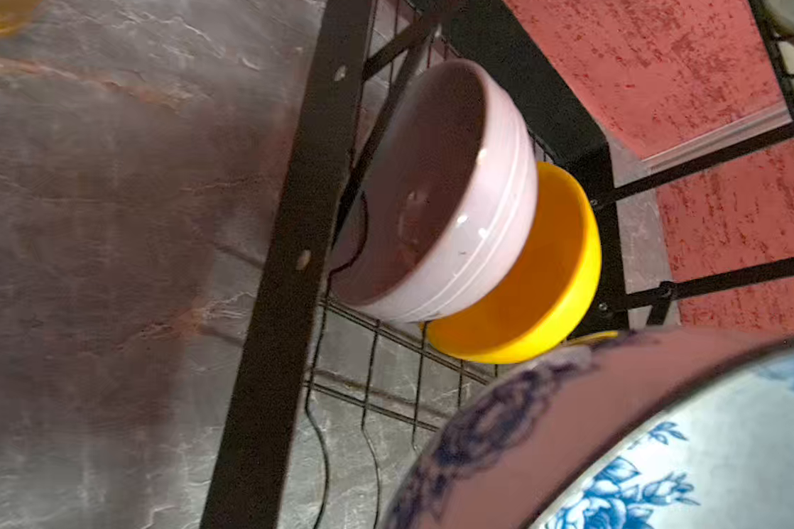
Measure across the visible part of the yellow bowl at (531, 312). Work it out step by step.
Physical span ~ 9.1 cm
Edges: (477, 361), (587, 200)
Apparent span = sqrt((587 - 477)**2 + (361 - 200)**2) = 195 px
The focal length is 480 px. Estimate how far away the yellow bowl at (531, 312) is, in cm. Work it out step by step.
Distance from the camera = focal length * physical span / apparent span = 480 * 9.1 / 195 = 22.4 cm
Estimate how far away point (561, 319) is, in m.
0.226
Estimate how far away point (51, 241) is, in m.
0.181
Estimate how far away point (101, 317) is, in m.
0.187
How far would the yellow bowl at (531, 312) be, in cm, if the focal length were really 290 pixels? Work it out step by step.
Distance from the camera = focal length * physical span / apparent span = 290 * 9.1 / 195 = 13.5 cm
